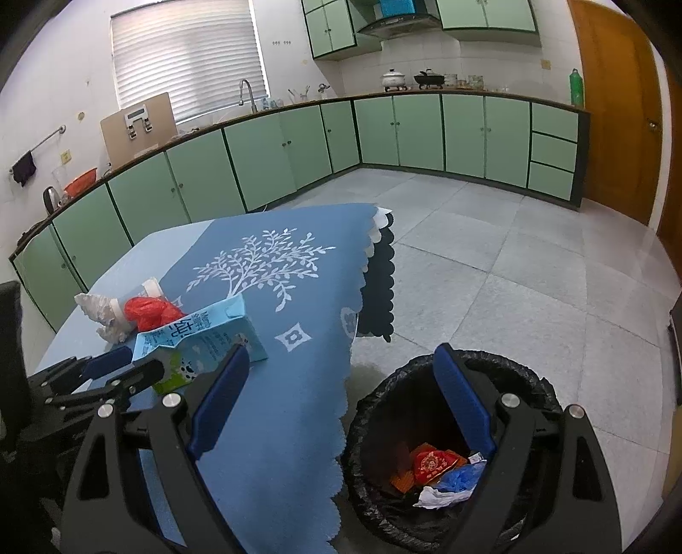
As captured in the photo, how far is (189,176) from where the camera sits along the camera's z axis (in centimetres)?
141.2

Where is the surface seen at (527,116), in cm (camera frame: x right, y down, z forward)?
(128.2, -113.0, 120.5)

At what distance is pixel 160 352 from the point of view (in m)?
0.16

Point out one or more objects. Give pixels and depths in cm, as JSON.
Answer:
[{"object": "crushed light-blue milk carton", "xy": [205, 337], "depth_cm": 17.3}, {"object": "black-lined bin", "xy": [533, 384], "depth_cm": 31.5}]

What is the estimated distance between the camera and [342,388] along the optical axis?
0.659 ft

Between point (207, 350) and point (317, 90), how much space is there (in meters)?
3.01

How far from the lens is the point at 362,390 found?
0.69 m

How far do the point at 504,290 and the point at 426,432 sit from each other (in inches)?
26.87

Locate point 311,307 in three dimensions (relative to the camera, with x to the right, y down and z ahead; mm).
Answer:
(-29, 27, 246)

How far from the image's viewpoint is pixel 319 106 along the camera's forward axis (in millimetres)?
1909

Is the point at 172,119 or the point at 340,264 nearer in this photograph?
the point at 340,264

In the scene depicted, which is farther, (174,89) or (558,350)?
(174,89)

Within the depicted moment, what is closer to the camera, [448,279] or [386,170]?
[448,279]

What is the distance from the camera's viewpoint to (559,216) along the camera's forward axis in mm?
1268

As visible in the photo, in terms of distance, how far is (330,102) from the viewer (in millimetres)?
1977

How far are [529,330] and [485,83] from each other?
2214 mm

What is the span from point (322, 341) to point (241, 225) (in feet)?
1.06

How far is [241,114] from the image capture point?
1753 millimetres
